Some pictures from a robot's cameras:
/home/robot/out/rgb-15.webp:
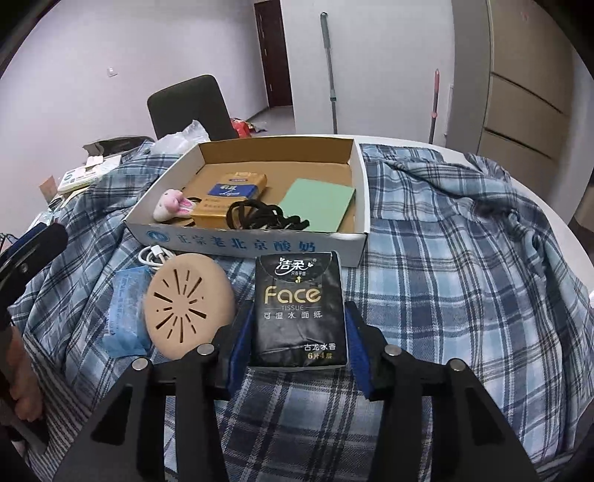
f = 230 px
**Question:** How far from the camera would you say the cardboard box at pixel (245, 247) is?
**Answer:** 18.4 cm.

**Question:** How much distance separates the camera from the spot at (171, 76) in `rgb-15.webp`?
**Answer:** 147.5 cm.

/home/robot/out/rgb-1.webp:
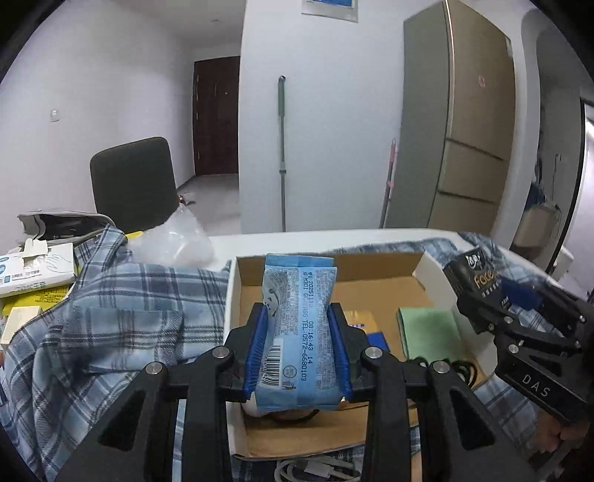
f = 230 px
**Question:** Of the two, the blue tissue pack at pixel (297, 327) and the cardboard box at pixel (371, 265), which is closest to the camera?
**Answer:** The blue tissue pack.

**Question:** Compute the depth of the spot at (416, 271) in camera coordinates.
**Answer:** 28.0 cm.

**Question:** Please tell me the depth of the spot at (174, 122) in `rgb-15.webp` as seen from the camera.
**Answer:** 81.9 cm.

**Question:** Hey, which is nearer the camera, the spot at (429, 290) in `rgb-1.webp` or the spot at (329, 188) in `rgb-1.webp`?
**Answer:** The spot at (429, 290) in `rgb-1.webp`.

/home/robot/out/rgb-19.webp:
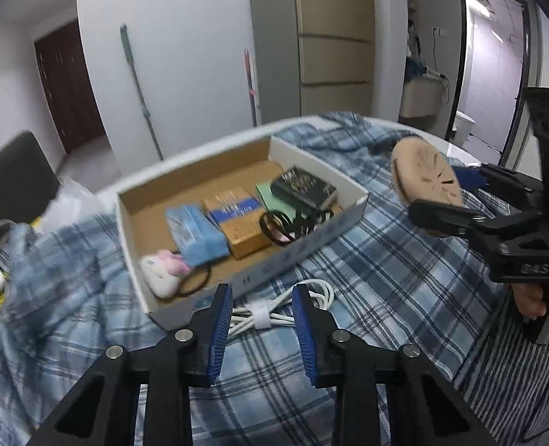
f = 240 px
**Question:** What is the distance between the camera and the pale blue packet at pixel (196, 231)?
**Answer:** 20.9 cm.

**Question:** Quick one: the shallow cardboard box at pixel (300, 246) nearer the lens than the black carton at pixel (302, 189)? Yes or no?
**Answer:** Yes.

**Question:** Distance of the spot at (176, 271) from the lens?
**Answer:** 19.2 cm.

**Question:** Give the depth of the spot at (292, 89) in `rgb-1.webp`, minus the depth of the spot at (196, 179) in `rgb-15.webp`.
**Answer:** 71.3 cm.

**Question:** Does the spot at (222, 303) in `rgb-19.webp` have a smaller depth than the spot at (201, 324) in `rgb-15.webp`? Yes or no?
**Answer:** Yes.

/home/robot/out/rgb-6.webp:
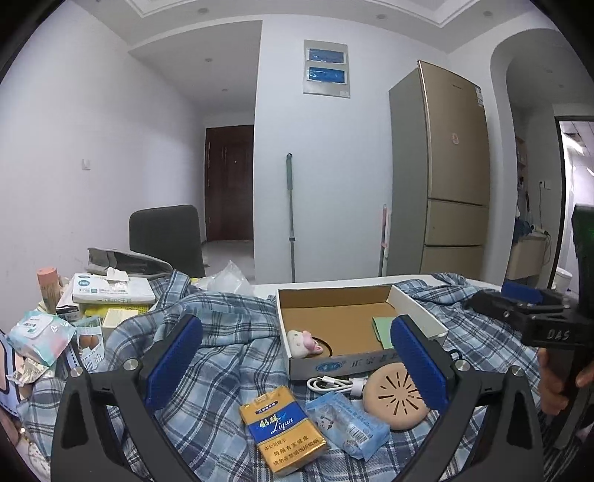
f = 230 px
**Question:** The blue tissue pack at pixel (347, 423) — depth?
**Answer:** 15.9 cm.

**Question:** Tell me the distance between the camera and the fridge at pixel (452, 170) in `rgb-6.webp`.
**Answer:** 96.2 cm.

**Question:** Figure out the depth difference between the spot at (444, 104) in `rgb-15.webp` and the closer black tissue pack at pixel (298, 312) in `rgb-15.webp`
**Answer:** 80.0 cm.

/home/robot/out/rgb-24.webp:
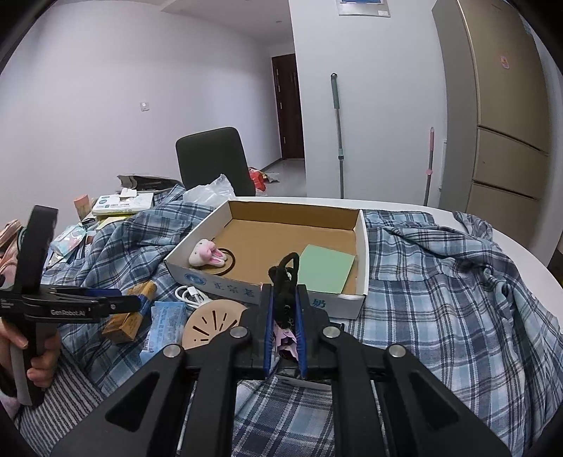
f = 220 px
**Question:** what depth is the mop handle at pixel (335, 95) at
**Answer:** 109.0 cm.

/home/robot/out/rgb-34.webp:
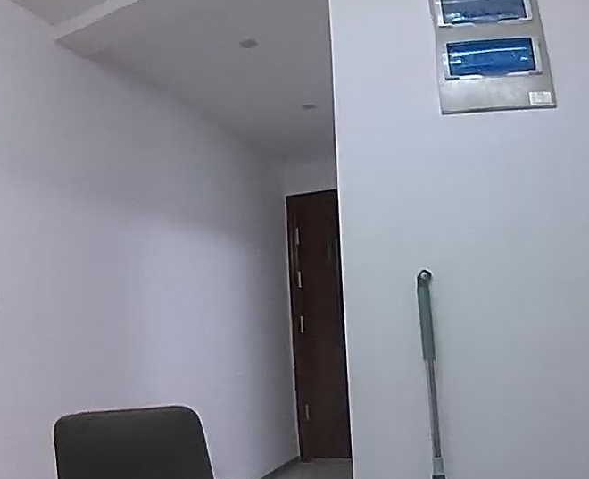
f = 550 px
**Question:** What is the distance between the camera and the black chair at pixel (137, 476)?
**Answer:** 107.2 cm.

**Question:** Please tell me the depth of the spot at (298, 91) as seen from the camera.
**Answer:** 323.5 cm.

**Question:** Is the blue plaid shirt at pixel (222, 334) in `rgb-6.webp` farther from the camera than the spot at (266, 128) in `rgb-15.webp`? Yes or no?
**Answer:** No.

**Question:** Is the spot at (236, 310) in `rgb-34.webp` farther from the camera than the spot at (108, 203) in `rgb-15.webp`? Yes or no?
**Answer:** Yes.

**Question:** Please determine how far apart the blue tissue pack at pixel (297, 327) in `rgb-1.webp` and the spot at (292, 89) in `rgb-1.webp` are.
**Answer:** 129.0 cm.

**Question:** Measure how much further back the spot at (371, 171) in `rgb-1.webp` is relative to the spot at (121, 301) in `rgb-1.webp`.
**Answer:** 114.1 cm.

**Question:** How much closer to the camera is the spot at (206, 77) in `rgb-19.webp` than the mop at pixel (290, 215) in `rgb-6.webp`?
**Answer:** 34.0 cm.

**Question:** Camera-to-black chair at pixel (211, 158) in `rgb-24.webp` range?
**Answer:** 102.2 cm.

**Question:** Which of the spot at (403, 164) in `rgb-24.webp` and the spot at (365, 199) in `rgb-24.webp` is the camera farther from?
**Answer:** The spot at (365, 199) in `rgb-24.webp`.

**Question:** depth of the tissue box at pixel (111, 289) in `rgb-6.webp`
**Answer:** 30.5 cm.

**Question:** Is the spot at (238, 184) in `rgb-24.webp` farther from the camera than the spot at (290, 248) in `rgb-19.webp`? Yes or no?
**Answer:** Yes.

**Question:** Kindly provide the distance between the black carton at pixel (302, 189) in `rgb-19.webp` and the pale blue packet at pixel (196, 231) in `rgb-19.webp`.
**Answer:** 12.4 cm.

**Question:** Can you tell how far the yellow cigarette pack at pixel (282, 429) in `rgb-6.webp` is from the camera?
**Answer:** 15.4 cm.

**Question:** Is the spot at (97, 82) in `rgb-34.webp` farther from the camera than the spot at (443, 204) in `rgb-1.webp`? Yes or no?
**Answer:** Yes.

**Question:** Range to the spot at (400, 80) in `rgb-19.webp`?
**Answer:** 130.4 cm.

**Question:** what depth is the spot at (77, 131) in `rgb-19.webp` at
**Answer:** 255.4 cm.

